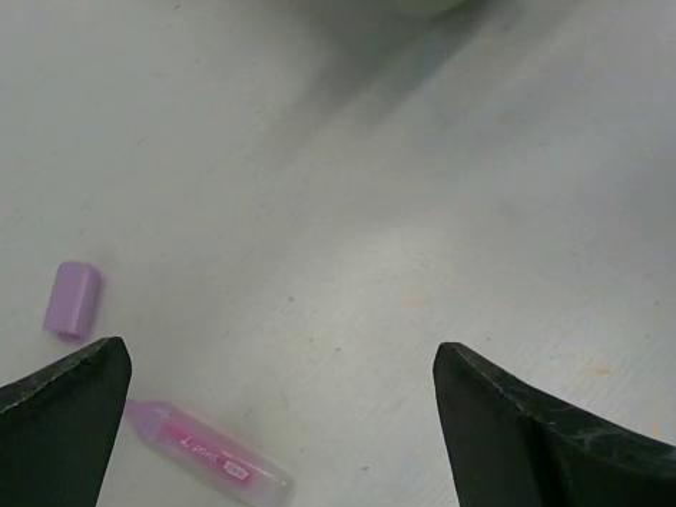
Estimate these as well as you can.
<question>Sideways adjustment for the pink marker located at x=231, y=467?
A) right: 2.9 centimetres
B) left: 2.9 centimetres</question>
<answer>B</answer>
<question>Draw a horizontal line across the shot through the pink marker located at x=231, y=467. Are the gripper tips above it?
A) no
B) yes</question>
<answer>B</answer>
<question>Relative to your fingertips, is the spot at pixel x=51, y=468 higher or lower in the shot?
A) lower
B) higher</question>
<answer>A</answer>
